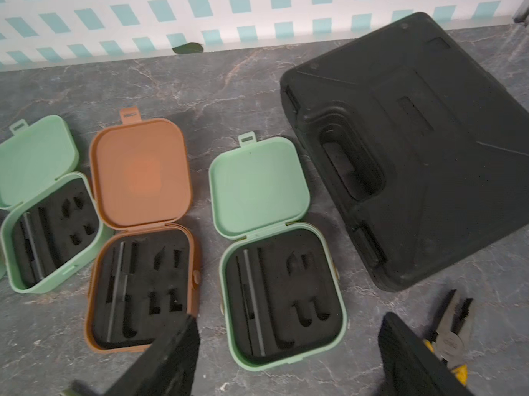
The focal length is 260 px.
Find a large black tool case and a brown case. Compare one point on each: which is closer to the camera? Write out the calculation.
Large black tool case: pixel (439, 165), depth ≈ 22.3 cm
Brown case: pixel (139, 167), depth ≈ 28.8 cm
Comparison: 22.3 < 28.8
Closer: large black tool case
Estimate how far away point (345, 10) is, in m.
0.392
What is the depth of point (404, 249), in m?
0.200
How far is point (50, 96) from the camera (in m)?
0.408
